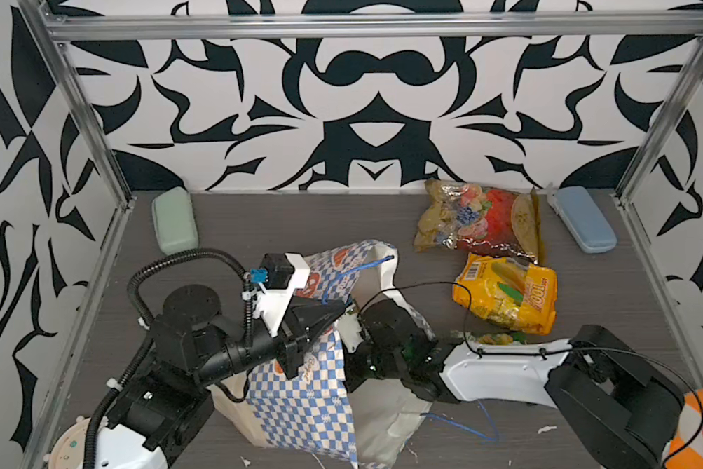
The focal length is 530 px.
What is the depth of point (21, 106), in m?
0.91
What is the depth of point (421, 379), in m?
0.70
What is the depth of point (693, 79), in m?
1.02
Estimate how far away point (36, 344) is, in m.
0.94
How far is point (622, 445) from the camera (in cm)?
48.4
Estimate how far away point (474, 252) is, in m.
1.07
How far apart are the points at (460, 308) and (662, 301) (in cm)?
44.0
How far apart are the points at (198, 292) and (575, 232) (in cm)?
86.2
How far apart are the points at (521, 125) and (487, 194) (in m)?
0.17
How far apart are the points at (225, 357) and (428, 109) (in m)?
0.73
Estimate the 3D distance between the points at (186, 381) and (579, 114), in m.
0.96
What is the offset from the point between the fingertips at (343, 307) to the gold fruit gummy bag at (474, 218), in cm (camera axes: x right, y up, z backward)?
26.6, 13.7, -43.7
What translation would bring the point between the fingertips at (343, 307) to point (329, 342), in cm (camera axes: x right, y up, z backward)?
-1.7, -4.3, 0.8
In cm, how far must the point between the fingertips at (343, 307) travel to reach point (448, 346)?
15.5
